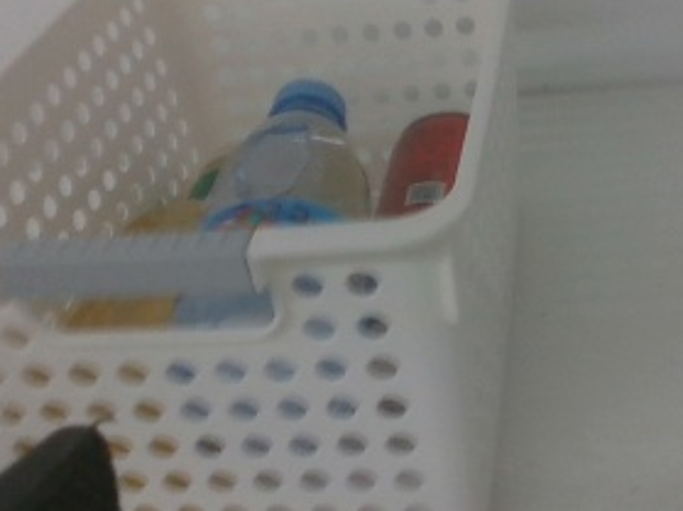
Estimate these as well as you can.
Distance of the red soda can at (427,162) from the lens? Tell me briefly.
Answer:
Along the camera's viewing axis, the red soda can at (427,162) is 46.5 cm out.
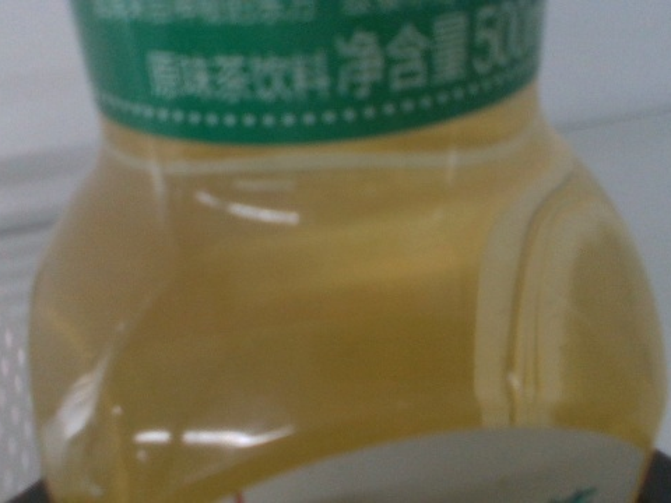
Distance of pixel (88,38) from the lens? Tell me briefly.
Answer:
Along the camera's viewing axis, pixel (88,38) is 33.0 cm out.
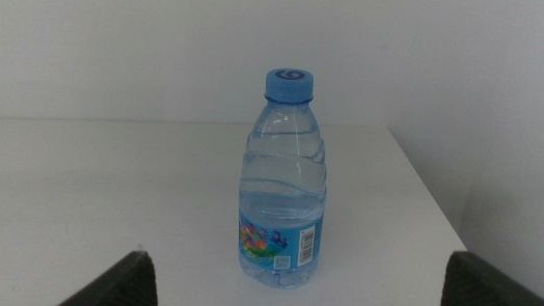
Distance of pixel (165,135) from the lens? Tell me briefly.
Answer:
Along the camera's viewing axis, pixel (165,135) is 60.8 cm out.
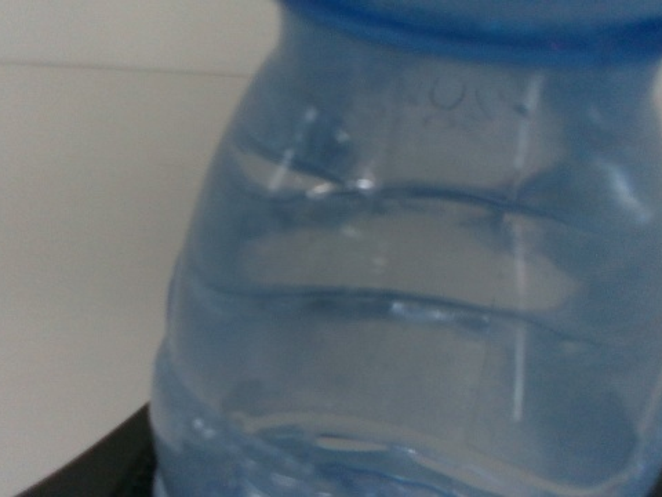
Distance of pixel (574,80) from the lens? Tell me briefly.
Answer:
Along the camera's viewing axis, pixel (574,80) is 35.5 cm out.
